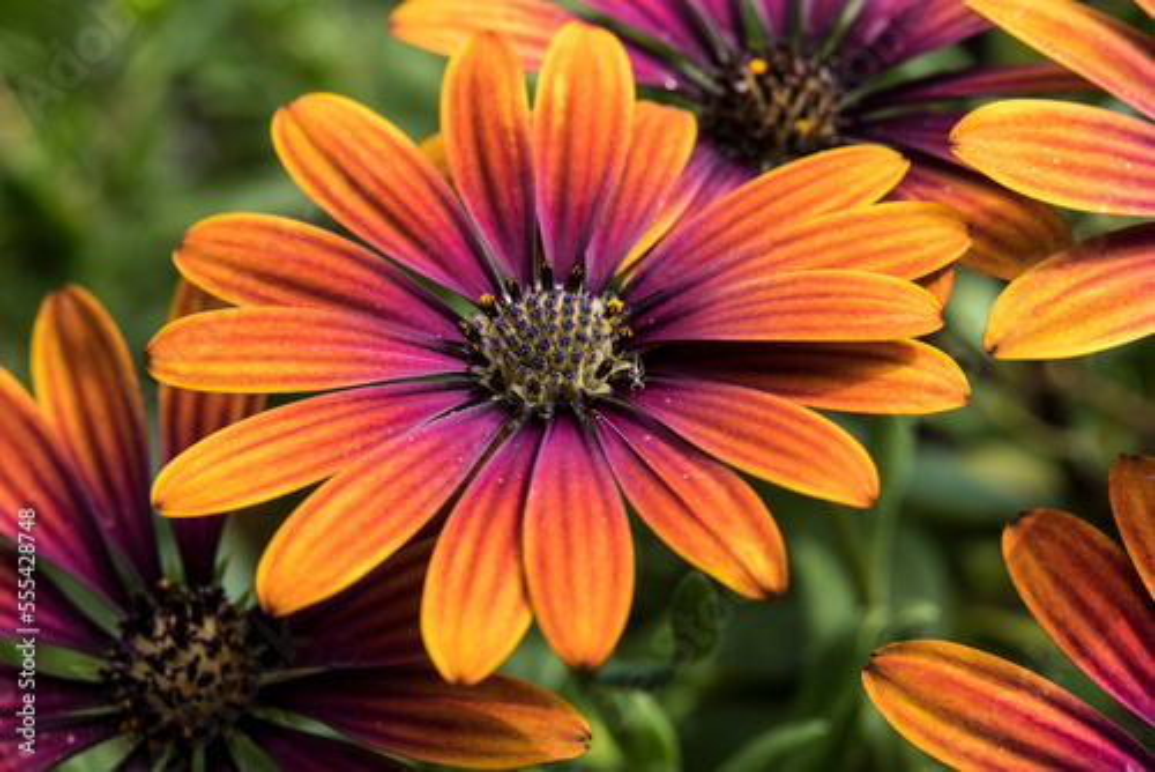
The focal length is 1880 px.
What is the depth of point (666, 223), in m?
0.166
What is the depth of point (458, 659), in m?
0.131
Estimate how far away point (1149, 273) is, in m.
0.153
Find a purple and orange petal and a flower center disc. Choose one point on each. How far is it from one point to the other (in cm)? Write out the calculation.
Purple and orange petal: at (98, 417), depth ≈ 16.2 cm
Flower center disc: at (548, 345), depth ≈ 16.8 cm
Difference in the image plane ≈ 3.9 cm
Depth difference = 16.8 - 16.2 = 0.6 cm
Distance = √(difference in the image plane² + depth difference²) = √(3.9² + 0.6²) = 3.9 cm
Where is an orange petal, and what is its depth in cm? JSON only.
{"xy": [828, 373], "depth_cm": 15.0}
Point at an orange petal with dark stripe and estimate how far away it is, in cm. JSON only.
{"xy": [287, 352], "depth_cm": 15.1}
